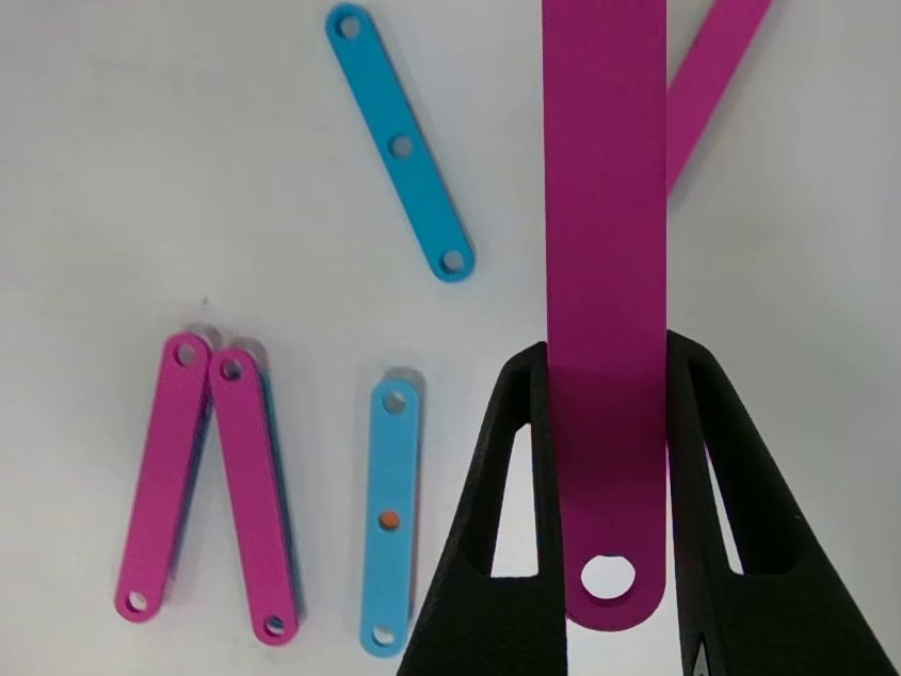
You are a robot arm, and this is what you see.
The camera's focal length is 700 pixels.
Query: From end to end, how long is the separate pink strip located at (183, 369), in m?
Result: 0.128 m
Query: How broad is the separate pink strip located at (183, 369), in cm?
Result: 2.3 cm
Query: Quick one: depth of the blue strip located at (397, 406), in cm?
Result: 28.9 cm
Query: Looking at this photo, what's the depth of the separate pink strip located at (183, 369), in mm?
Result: 287 mm
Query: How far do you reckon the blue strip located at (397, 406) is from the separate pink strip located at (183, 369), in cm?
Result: 9.0 cm
